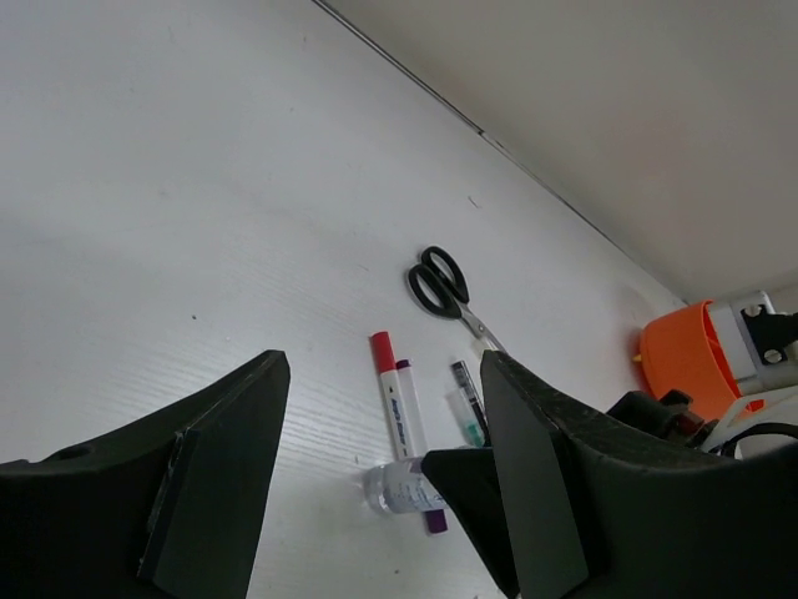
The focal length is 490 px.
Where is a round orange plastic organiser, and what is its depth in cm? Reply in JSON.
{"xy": [682, 358], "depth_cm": 56.6}
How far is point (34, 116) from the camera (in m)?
0.269
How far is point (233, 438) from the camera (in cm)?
10.4
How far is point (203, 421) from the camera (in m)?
0.091
